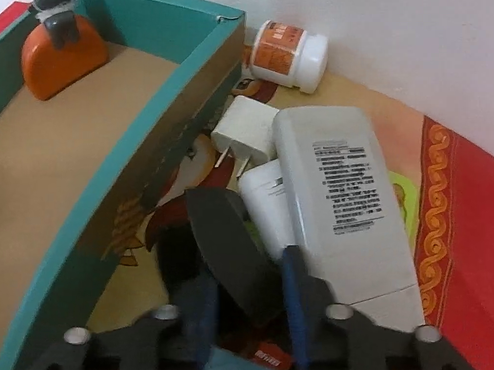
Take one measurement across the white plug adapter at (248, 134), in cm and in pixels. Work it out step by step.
Real size ≈ 3.5 cm
Endpoints: (235, 157), (268, 104)
Size in pixels = √((268 - 235)² + (157 - 104)²) = 62 px
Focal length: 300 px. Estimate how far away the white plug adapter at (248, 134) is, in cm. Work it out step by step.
Distance = focal length × real size / size in pixels = 300 × 3.5 / 62 = 16.9 cm
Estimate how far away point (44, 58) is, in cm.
16.5
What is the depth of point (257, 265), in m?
0.109
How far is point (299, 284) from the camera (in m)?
0.092
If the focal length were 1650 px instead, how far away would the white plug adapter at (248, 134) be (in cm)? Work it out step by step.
Distance = focal length × real size / size in pixels = 1650 × 3.5 / 62 = 93.1 cm
